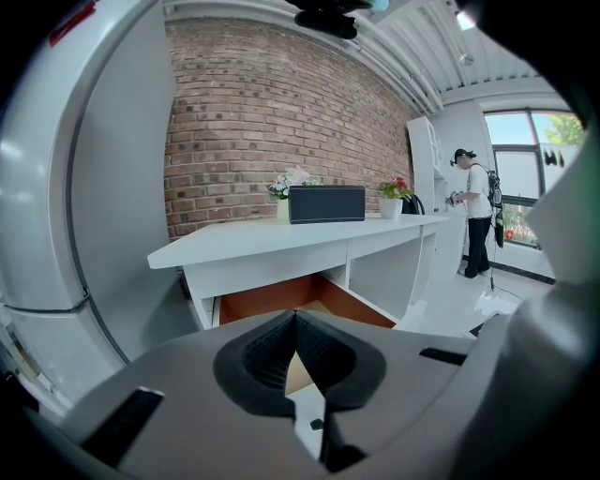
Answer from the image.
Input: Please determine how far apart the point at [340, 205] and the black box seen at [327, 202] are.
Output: 1.5 in
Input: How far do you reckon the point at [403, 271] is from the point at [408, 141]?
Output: Best guess: 80.1 in.
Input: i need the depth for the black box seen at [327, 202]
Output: The depth is 14.9 in.
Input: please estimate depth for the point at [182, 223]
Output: 24.3 in, roughly.
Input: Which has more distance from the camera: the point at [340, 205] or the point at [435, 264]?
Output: The point at [435, 264] is deeper.
